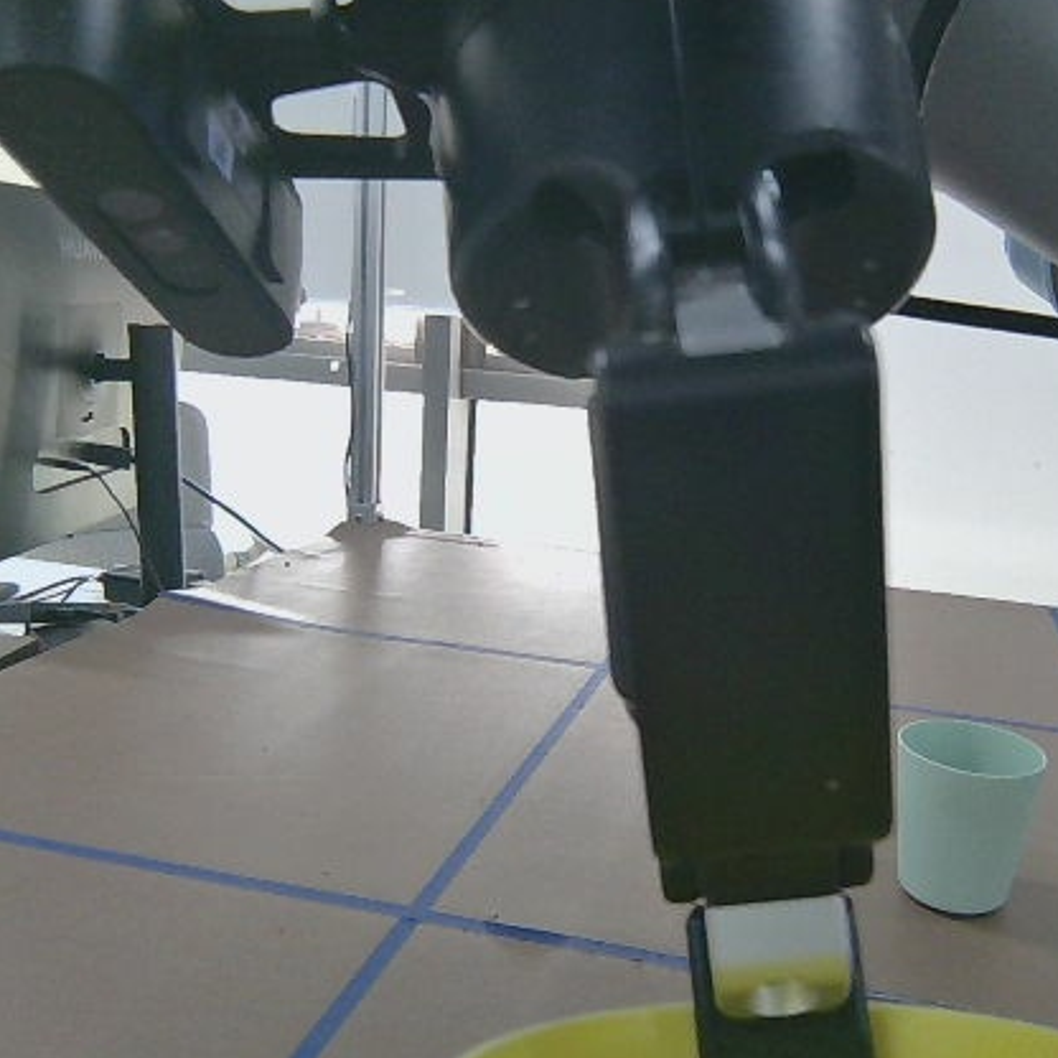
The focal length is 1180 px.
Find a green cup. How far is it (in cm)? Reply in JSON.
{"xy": [965, 774], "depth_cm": 59.0}
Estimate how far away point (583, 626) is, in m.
1.060
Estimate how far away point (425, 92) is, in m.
0.196
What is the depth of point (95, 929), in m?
0.541
